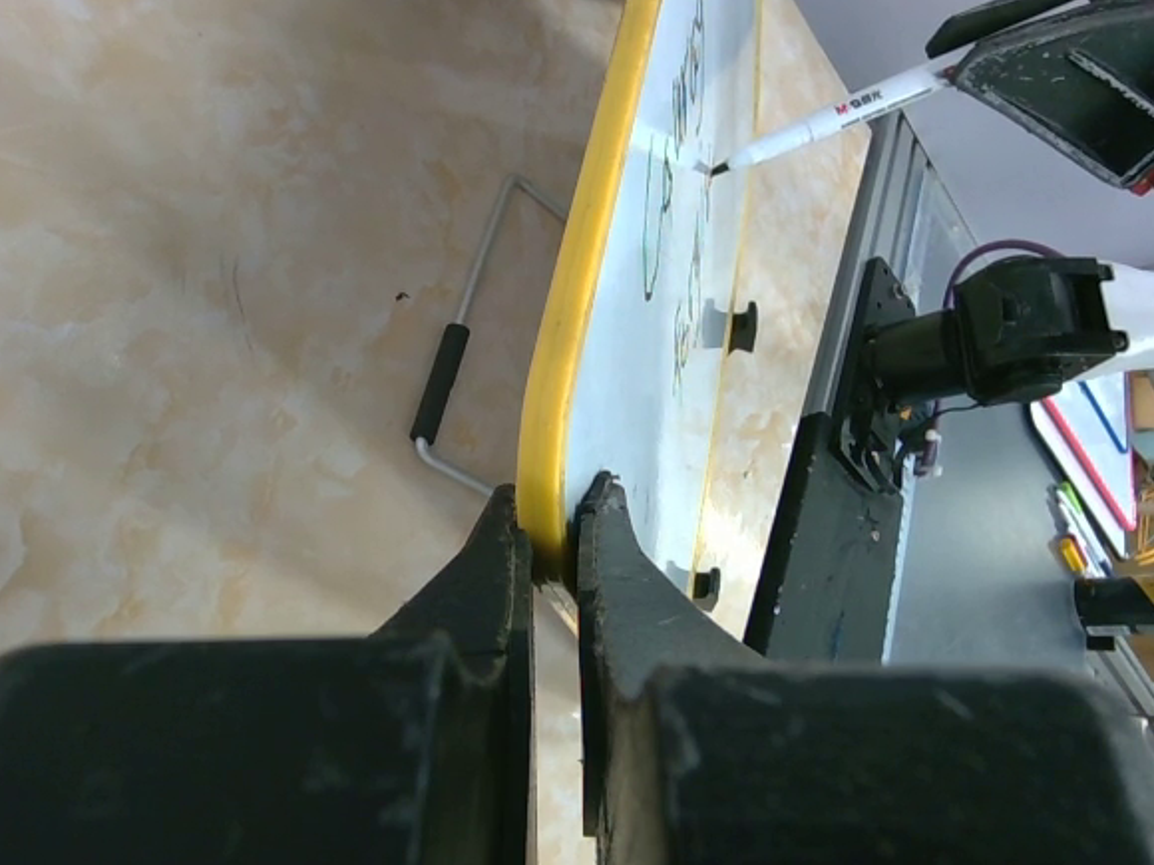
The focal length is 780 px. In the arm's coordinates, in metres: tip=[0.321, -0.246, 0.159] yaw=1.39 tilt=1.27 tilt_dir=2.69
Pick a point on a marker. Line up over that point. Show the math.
Marker: at (832, 120)
Going straight down, the gripper lands at: (285, 561)
Gap right in the picture ~ 0.121 m
Gap up in the picture ~ 0.145 m
Picture right, in the arm's axes = (cos(yaw), sin(yaw)) = (cos(1.39), sin(1.39)) = (0.180, 0.984)
Picture up, in the arm's axes = (-sin(yaw), cos(yaw)) = (-0.984, 0.180)
Move = gap right * picture right + gap up * picture up = 0.121 * (0.180, 0.984) + 0.145 * (-0.984, 0.180) = (-0.121, 0.145) m
Target = tip + move = (0.321, -0.246) + (-0.121, 0.145) = (0.200, -0.101) m
Distance to move = sqrt((-0.121)**2 + 0.145**2) = 0.189 m
Lined up before moving (within 0.02 m)? 0.189 >= 0.02, so no
